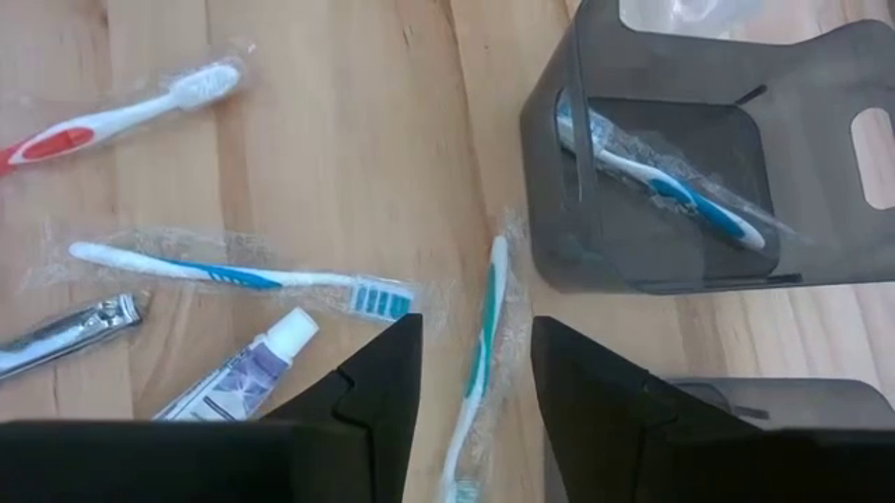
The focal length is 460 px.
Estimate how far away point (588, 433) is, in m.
0.074
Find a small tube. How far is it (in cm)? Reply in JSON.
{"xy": [225, 397], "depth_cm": 20.0}
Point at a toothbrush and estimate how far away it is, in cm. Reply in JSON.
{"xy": [200, 88], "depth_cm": 23.1}
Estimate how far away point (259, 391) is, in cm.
20.3
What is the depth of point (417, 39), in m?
0.265
